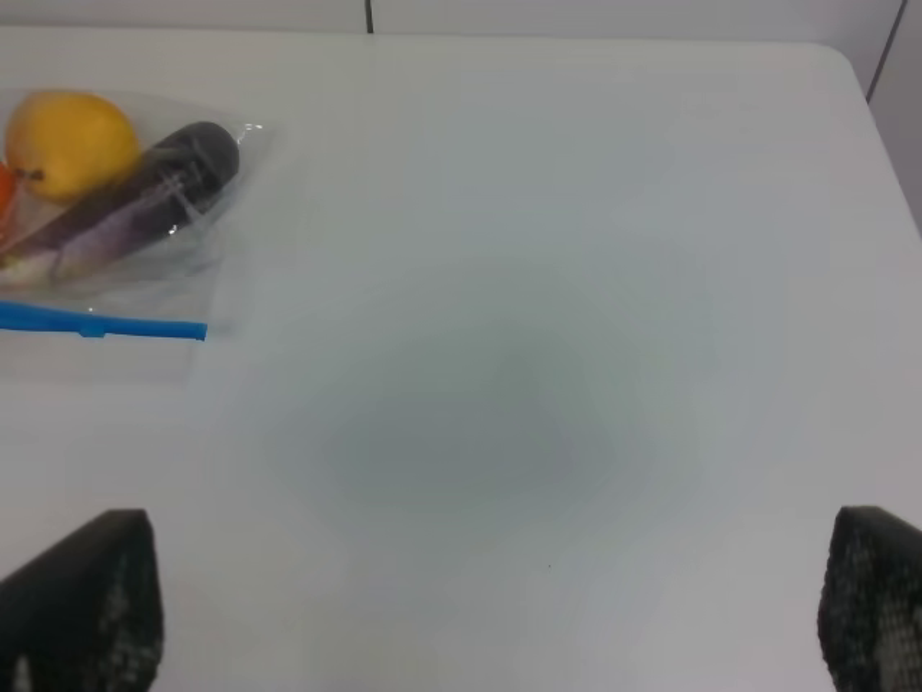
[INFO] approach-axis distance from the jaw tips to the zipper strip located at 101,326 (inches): 12.1
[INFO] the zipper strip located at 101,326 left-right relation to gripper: left
